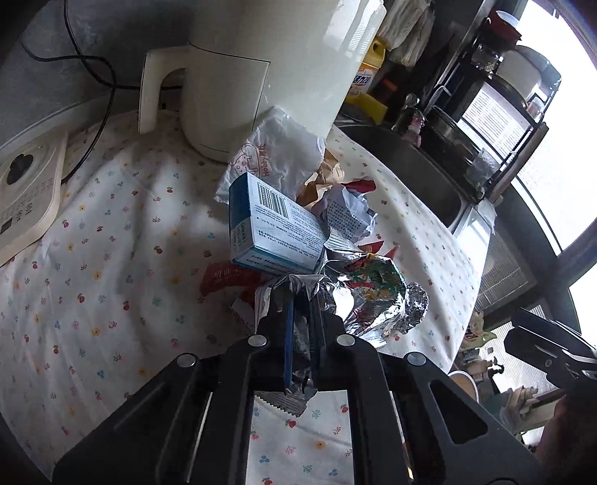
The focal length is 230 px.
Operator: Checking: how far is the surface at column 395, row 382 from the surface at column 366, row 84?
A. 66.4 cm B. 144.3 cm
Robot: A.
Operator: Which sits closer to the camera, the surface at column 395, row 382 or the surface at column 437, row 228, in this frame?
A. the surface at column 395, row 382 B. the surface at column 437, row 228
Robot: A.
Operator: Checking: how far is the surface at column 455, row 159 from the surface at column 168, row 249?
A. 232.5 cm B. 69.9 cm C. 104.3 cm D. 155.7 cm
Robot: B.
